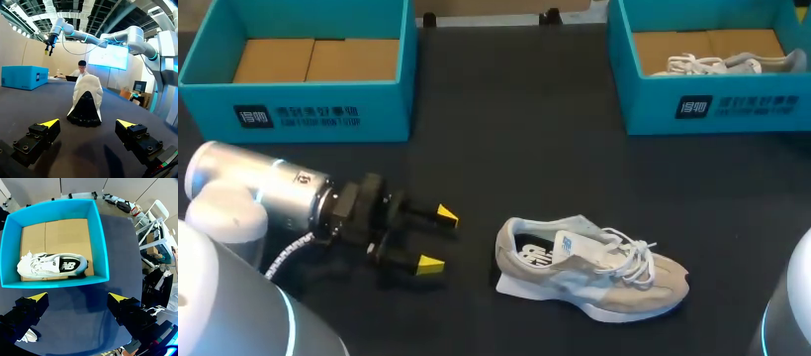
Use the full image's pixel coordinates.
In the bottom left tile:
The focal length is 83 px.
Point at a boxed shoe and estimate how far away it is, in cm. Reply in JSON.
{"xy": [51, 266], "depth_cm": 25.2}
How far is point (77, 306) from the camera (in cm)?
34.9
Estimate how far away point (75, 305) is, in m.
0.349
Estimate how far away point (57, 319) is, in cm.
33.6
